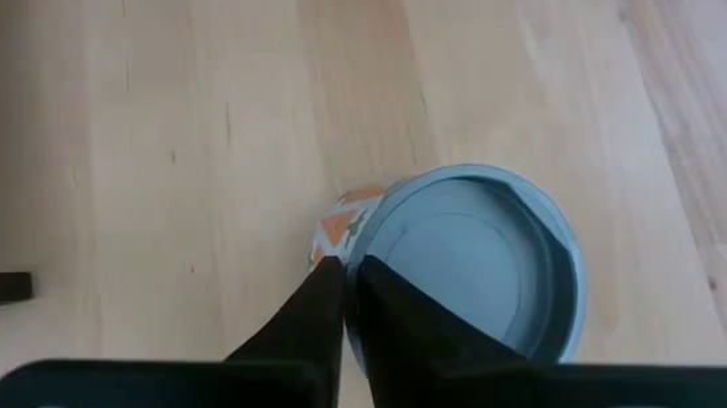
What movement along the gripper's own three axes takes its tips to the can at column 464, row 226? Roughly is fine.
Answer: right 0.04 m, up 0.00 m, forward 0.02 m
